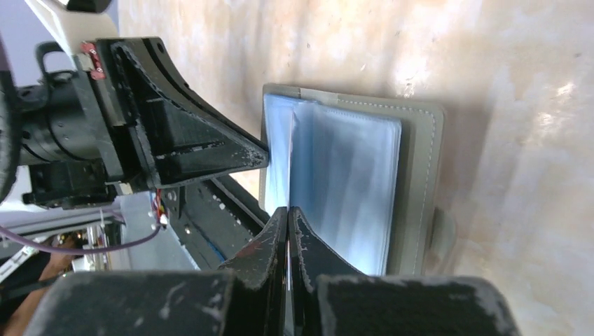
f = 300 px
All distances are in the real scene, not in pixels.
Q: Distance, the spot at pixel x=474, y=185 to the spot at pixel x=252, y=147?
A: 14.4cm
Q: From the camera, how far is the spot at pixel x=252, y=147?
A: 22.2cm
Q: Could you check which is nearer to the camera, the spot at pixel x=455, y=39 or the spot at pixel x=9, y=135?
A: The spot at pixel x=455, y=39
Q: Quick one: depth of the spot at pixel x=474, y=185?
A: 13.2cm
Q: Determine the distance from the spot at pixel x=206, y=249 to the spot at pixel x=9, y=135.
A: 22.4cm
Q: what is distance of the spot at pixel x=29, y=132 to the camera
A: 19.6cm
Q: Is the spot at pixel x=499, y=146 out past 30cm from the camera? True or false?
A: False
